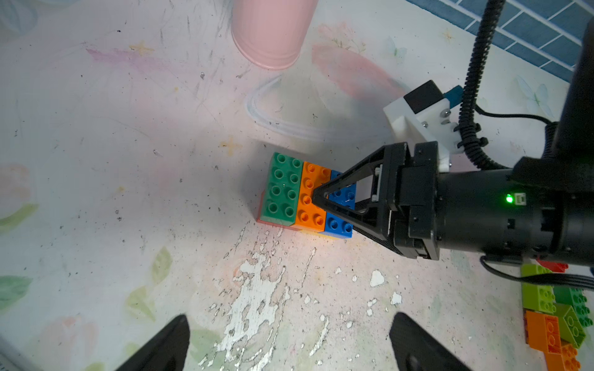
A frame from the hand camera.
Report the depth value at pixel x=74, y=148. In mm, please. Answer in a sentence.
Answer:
From the viewpoint of this photo, pixel x=74, y=148 is 197 millimetres away.
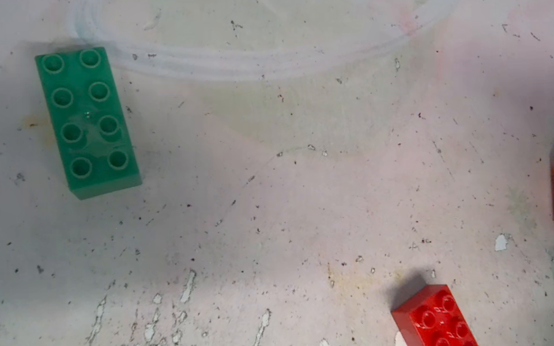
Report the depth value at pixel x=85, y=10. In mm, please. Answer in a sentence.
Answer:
From the viewpoint of this photo, pixel x=85, y=10 is 227 millimetres away.
